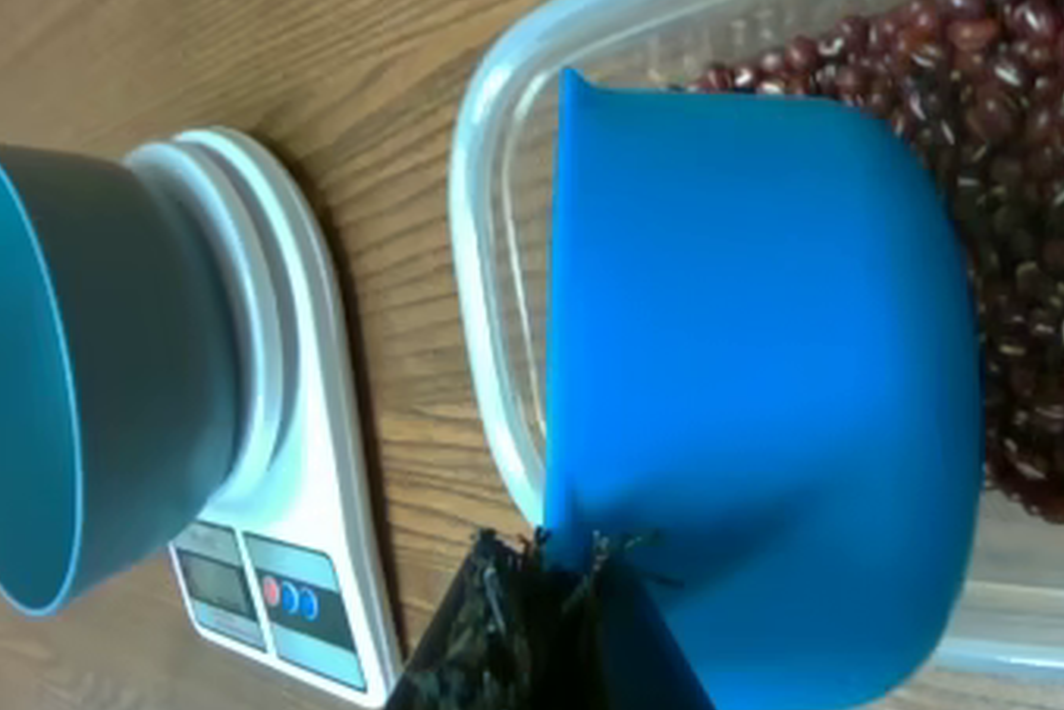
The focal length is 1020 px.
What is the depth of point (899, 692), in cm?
23.8
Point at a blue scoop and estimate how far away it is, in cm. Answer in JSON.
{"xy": [761, 309], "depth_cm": 11.1}
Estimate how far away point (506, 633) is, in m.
0.073
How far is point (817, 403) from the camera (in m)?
0.107
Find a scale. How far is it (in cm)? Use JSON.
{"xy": [274, 560], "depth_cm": 39.7}
